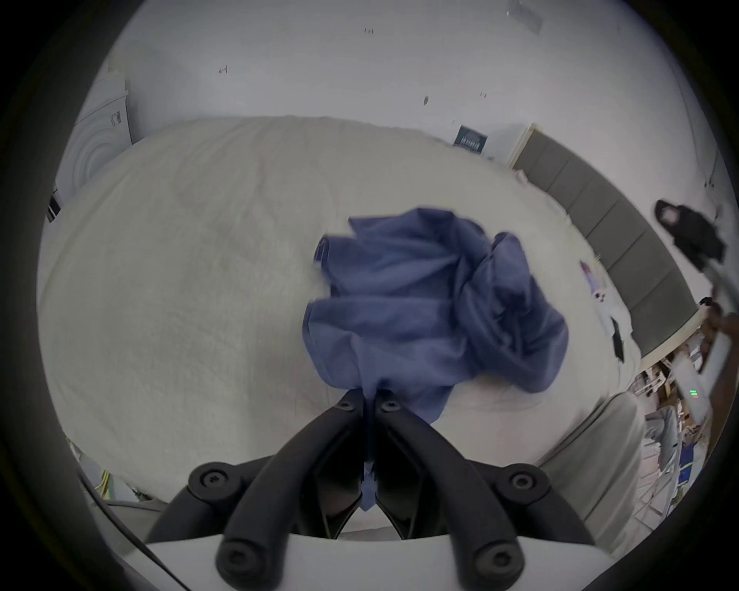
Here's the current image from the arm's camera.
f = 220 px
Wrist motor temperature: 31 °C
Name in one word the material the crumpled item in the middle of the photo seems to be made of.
Fabric
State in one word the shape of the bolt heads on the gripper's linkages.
Round
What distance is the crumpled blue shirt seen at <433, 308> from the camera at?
9 inches
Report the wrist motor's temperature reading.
31 °C
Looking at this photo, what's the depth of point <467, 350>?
8 inches
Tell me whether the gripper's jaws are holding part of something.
Yes, they are.
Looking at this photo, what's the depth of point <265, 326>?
7 inches
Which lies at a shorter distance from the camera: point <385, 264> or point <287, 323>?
point <287, 323>
